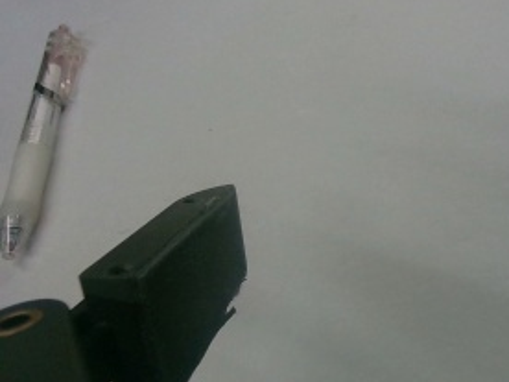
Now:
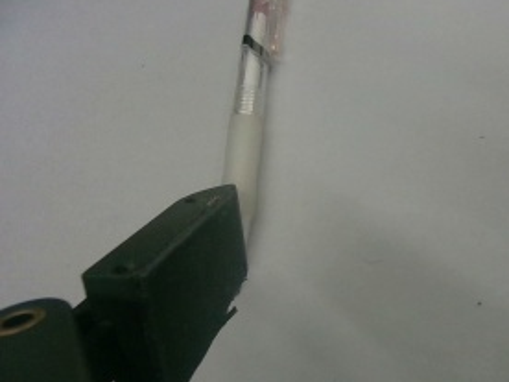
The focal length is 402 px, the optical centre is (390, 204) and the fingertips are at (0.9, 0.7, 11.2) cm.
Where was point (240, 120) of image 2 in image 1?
[27, 148]
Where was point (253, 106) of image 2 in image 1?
[40, 136]
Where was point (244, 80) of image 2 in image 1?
[34, 117]
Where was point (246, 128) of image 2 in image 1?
[31, 154]
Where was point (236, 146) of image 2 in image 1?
[21, 168]
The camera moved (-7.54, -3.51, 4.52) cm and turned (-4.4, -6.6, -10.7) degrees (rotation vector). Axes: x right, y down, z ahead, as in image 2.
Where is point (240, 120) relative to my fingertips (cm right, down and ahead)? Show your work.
Match in image 1: (27, 148)
Lens distortion: small
With the camera's turn undone = (27, 148) rotated by (4.4, 6.6, 10.7) degrees = (115, 65)
Disparity in x = 115 − 240 = -125 px
Pixels from centre = 115 − 390 = -275 px
Depth = (focal length × move right − pixels from centre × move ahead) ÷ disparity = (402 × (-7.54) − (-275) × 4.52) ÷ (-125) = (-3031.08 − (-1243)) ÷ (-125) = -1788.08 ÷ (-125) = 14.3 cm
Right of the camera = (x − centre x) × depth ÷ focal length = (240 − 390) × 14.3 ÷ 402 = -5.3 cm
Down from the camera = (y − centre y) × depth ÷ focal length = (120 − 204) × 14.3 ÷ 402 = -3.0 cm
Offset = (right, down, depth) − fingertips = (-5.3, -3.0, 14.3) − (0.9, 0.7, 11.2) = (-6.2, -3.7, 3.1) cm
If I closed now, would that point be between the fingertips? no
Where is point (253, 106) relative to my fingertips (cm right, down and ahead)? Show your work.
Match in image 1: (40, 136)
Lens distortion: small
With the camera's turn undone = (40, 136) rotated by (4.4, 6.6, 10.7) degrees = (128, 55)
Disparity in x = 128 − 253 = -125 px
Pixels from centre = 128 − 390 = -262 px
Depth = (focal length × move right − pixels from centre × move ahead) ÷ disparity = (402 × (-7.54) − (-262) × 4.52) ÷ (-125) = (-3031.08 − (-1184.24)) ÷ (-125) = -1846.84 ÷ (-125) = 14.8 cm
Right of the camera = (x − centre x) × depth ÷ focal length = (253 − 390) × 14.8 ÷ 402 = -5.0 cm
Down from the camera = (y − centre y) × depth ÷ focal length = (106 − 204) × 14.8 ÷ 402 = -3.6 cm
Offset = (right, down, depth) − fingertips = (-5.0, -3.6, 14.8) − (0.9, 0.7, 11.2) = (-5.9, -4.3, 3.6) cm
If I closed now, would that point be between the fingertips? no
